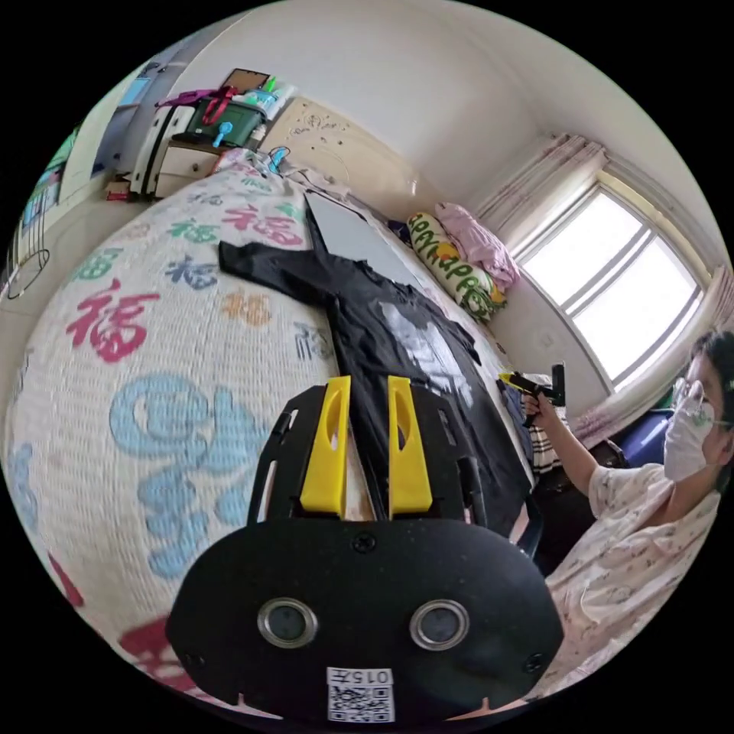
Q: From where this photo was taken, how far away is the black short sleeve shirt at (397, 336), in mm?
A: The black short sleeve shirt at (397, 336) sits about 599 mm away.
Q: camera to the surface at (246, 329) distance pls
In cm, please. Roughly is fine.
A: That's 33 cm.
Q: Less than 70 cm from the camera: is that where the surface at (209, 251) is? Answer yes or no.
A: yes
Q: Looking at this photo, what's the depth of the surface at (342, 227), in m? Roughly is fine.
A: 1.01 m from the camera.
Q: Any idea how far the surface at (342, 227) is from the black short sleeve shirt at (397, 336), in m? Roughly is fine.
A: approx 0.84 m
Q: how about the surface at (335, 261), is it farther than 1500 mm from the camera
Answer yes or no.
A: no
